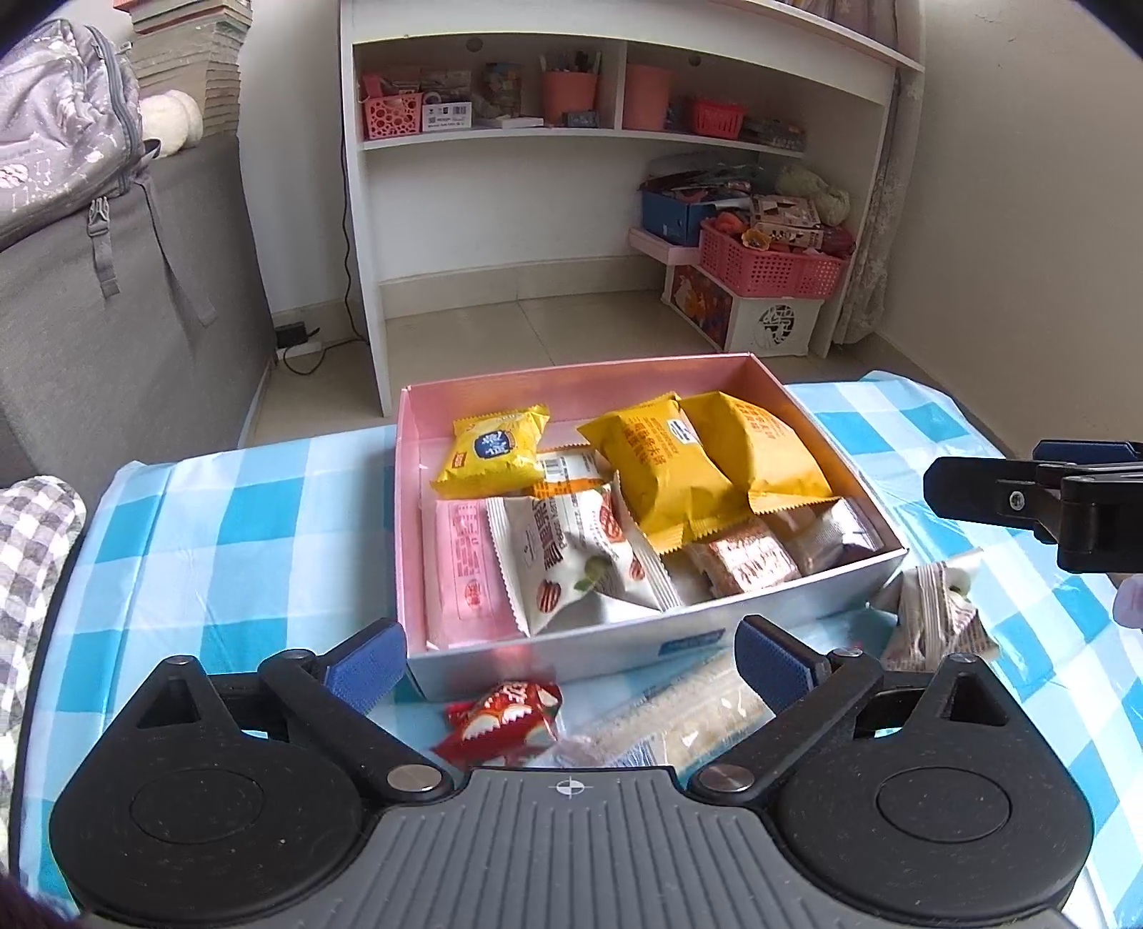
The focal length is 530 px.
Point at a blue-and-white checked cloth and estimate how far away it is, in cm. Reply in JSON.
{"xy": [232, 559], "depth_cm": 27.0}
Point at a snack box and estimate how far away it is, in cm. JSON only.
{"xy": [577, 391], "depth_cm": 35.9}
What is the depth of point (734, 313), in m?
1.018
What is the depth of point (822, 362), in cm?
110.9
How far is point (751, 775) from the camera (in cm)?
6.2
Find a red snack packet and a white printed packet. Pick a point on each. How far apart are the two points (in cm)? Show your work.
Red snack packet: at (509, 727), depth ~ 18.1 cm
White printed packet: at (569, 547), depth ~ 22.9 cm
Gap across the image ~ 6.6 cm
Depth gap = 22.9 - 18.1 = 4.8 cm
Distance = sqrt(gap across the image**2 + depth gap**2) = sqrt(6.6**2 + 4.8**2) = 8.2 cm
